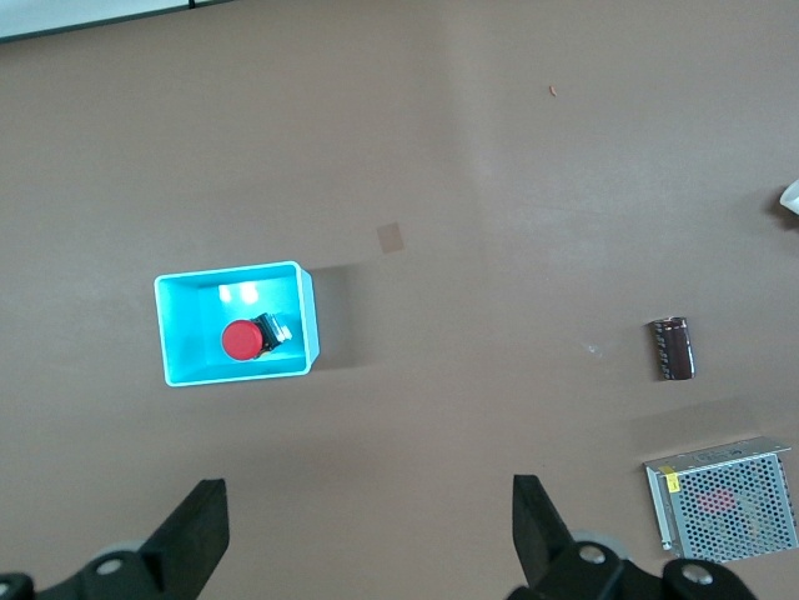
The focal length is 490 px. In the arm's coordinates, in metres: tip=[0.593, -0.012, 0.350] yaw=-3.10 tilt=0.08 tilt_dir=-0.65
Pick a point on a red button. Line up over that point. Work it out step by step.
Red button: at (242, 338)
Going straight down, the gripper lands at: (416, 351)
Gap right in the picture ~ -0.159 m
Gap up in the picture ~ 0.025 m
Picture right, in the arm's axes = (cos(yaw), sin(yaw)) = (cos(-3.10), sin(-3.10)) = (-0.999, -0.042)
Picture up, in the arm's axes = (-sin(yaw), cos(yaw)) = (0.042, -0.999)
Move = gap right * picture right + gap up * picture up = -0.159 * (-0.999, -0.042) + 0.025 * (0.042, -0.999) = (0.160, -0.018) m
New position = tip + move = (0.593, -0.012) + (0.160, -0.018) = (0.753, -0.030) m
Length of the move = sqrt(0.160**2 + (-0.018)**2) = 0.161 m
Lined up before moving (within 0.02 m)? 0.161 >= 0.02, so no
